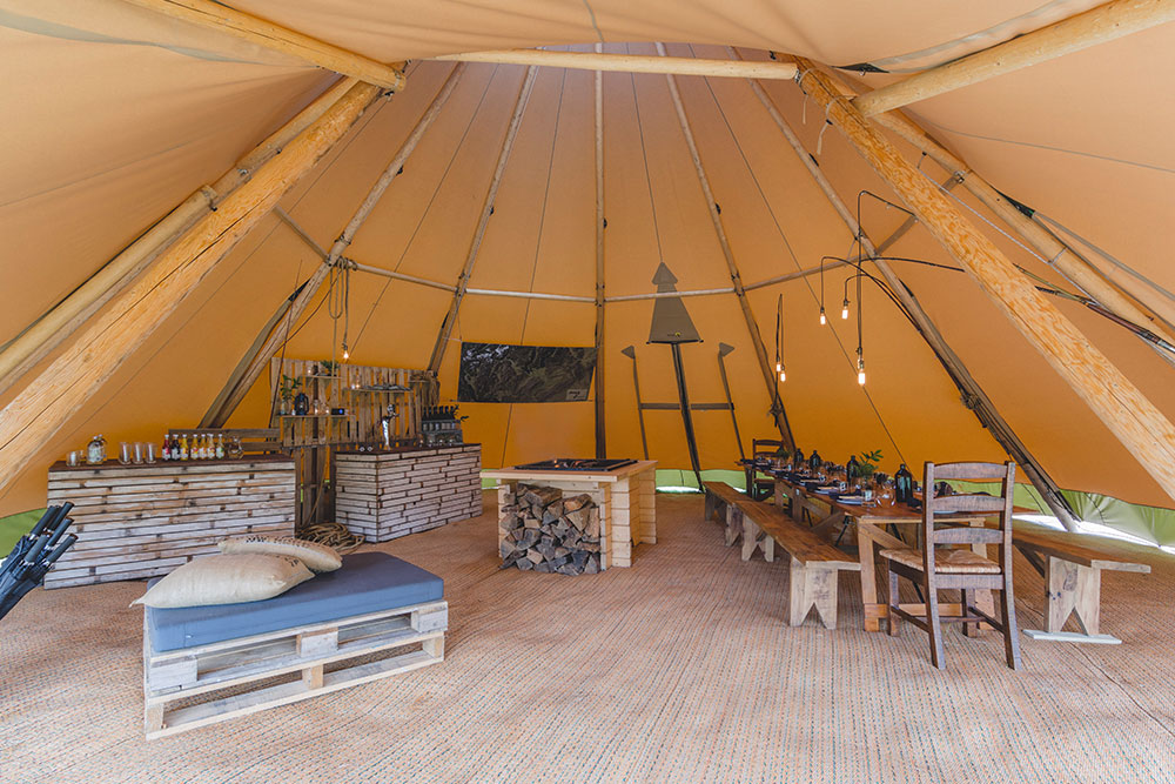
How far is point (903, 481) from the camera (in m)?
4.184
